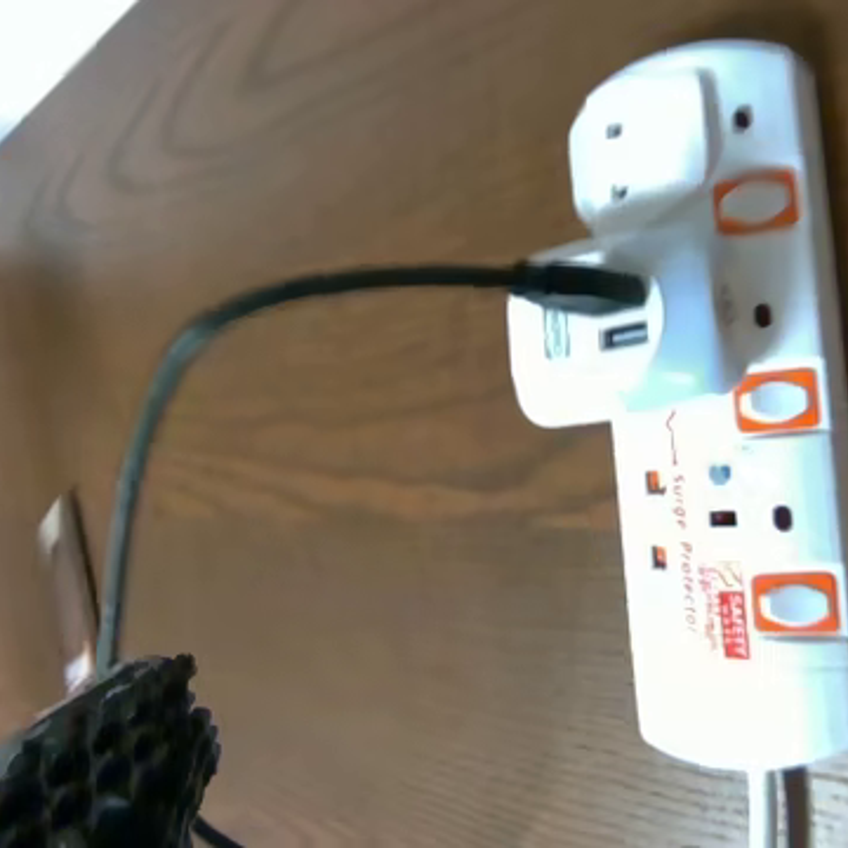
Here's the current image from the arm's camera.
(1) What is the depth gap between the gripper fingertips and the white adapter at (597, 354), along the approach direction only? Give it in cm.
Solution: Still 11.5 cm.
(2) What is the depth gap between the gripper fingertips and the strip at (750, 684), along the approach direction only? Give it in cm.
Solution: Still 8.6 cm.
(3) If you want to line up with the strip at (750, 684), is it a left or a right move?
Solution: Looks like right.
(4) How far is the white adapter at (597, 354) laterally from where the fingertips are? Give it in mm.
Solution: Estimate: 14 mm right.
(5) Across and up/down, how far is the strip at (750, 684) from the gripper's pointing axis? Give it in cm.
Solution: It's 5.5 cm right and 7.8 cm down in the gripper's frame.
